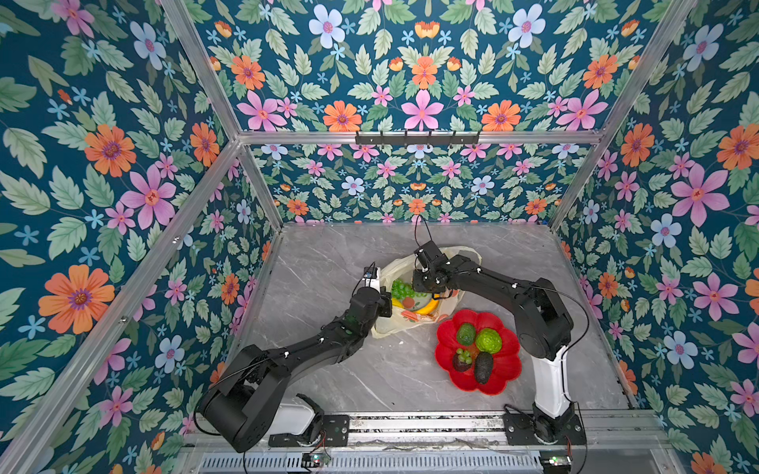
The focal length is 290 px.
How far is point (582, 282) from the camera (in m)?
1.094
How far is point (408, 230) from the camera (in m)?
1.215
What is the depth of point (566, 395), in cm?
63.3
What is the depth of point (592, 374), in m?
0.859
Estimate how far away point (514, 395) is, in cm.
81.4
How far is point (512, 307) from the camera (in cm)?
53.8
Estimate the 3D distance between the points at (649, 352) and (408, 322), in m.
0.681
